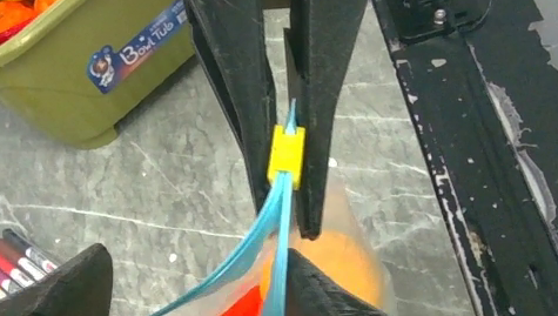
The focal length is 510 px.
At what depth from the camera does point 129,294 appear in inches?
16.74

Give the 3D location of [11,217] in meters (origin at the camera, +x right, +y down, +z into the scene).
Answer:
(-0.283, 0.062, 0.502)

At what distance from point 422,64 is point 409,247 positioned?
0.565ft

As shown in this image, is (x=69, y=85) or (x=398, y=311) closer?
(x=398, y=311)

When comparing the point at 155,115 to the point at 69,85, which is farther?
the point at 155,115

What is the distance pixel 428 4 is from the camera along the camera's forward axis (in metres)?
0.496

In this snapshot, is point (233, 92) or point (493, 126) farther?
point (493, 126)

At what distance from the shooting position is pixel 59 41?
398mm

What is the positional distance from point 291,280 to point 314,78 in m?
0.050

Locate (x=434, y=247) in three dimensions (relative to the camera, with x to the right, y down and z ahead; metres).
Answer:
(0.114, 0.067, 0.389)

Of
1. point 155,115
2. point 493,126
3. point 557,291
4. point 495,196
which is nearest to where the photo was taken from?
point 557,291

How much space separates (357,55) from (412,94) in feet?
0.227

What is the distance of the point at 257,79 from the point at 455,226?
307 mm

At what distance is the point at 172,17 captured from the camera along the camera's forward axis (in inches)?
18.43

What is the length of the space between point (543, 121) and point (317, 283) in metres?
0.357

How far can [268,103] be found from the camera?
131mm

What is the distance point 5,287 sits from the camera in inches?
17.45

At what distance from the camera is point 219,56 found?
4.89 inches

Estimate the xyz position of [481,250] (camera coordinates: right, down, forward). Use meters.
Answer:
(0.144, 0.068, 0.380)

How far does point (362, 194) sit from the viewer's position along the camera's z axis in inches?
16.68

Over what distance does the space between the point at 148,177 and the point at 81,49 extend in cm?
13.5

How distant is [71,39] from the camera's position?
40.3 cm

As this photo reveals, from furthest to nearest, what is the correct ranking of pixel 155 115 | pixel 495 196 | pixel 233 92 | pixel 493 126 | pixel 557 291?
pixel 155 115, pixel 493 126, pixel 495 196, pixel 557 291, pixel 233 92
